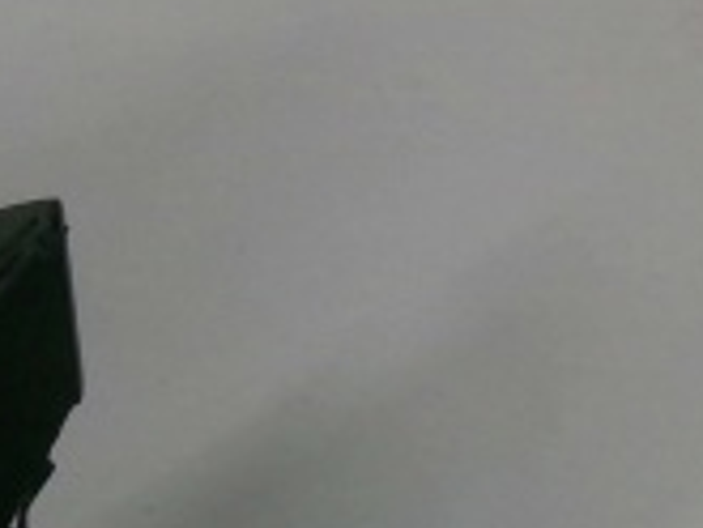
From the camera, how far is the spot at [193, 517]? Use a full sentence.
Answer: In this image, the depth of the spot at [193, 517] is roughly 5.3 in.
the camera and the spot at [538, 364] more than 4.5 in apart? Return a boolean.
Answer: true
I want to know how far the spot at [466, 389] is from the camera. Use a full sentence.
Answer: The estimated depth of the spot at [466, 389] from the camera is 5.9 in.
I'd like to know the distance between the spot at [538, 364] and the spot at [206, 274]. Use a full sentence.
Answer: The spot at [206, 274] lies at a distance from the spot at [538, 364] of about 2.3 in.
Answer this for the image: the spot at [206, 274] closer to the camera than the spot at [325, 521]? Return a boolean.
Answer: false
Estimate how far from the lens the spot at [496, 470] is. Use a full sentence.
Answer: The z-distance from the camera to the spot at [496, 470] is 5.6 in.
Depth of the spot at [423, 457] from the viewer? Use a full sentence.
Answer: The depth of the spot at [423, 457] is 5.6 in.
